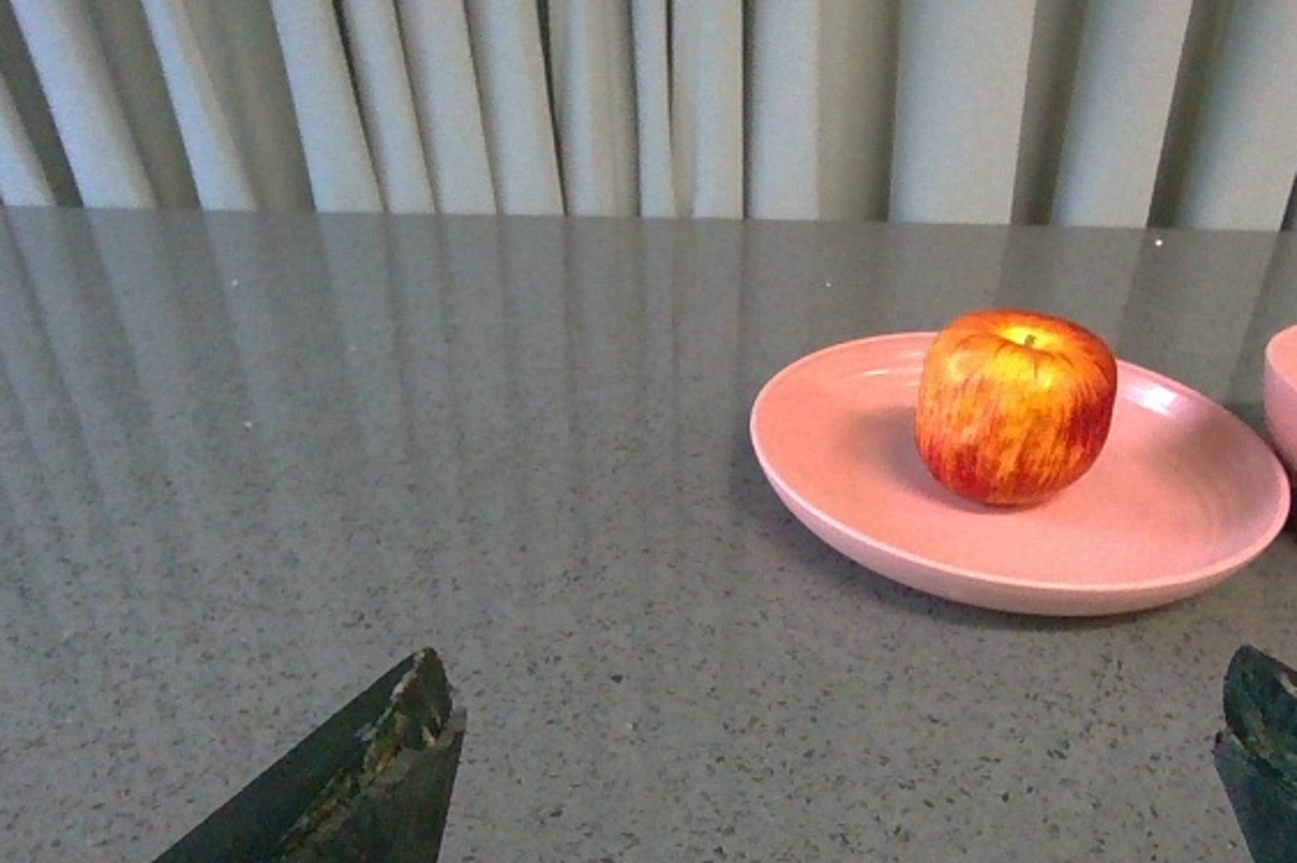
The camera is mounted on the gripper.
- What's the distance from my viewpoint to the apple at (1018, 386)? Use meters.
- About 0.306 m.
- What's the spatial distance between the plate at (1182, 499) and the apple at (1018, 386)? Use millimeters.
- About 96 mm.
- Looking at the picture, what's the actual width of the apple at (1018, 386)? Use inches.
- About 2.6 in.
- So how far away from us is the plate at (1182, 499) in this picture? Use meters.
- About 0.349 m.
